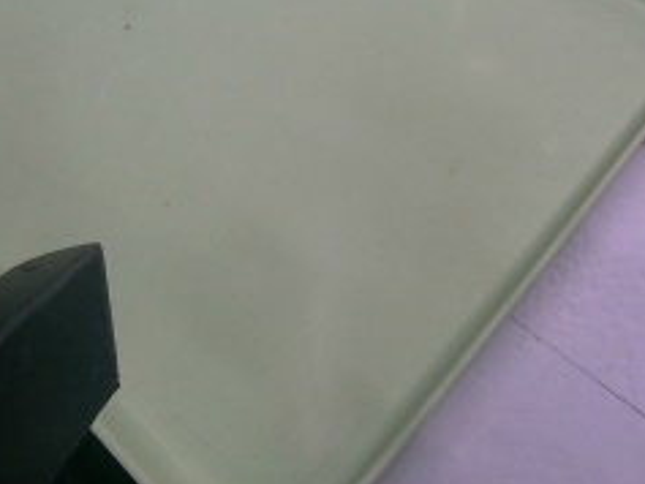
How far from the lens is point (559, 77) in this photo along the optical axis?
8.83 inches

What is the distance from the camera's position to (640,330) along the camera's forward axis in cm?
17.9

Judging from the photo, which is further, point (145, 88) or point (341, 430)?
point (145, 88)

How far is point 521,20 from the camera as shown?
9.45 inches

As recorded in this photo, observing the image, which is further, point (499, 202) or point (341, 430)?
point (499, 202)

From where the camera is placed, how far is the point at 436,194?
0.672ft

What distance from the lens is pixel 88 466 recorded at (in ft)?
0.548

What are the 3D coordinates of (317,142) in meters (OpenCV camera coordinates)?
(-0.002, -0.037, 0.219)

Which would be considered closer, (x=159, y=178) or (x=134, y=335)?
(x=134, y=335)

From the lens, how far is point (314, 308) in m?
0.188

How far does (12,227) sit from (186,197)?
62 mm

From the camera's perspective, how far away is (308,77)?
235 millimetres

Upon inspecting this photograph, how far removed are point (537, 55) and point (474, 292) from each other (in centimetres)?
10.8

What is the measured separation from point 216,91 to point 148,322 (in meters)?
0.097

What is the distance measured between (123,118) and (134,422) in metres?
0.118

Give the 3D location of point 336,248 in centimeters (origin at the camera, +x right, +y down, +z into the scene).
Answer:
(0.5, 0.2, 19.8)

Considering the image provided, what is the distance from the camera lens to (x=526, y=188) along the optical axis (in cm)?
20.3
